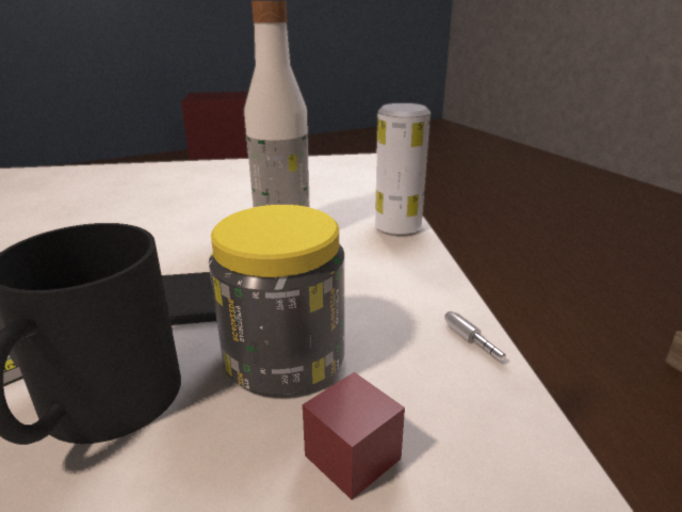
Operator: I'm trying to figure out if the mug at 86,333 or the can at 401,168 is closer to the camera. Which?
Robot: The mug
Operator: Of the bottle at 275,115 and pixel 438,453, is the latter farther from the camera? Reply YES or NO.
Robot: NO
Operator: Who is nearer to the camera, the block at 353,433 or pixel 328,322?
Robot: The block at 353,433
Operator: What depth does the camera see pixel 631,276 at in centimeters? Round it.
Robot: 204 cm
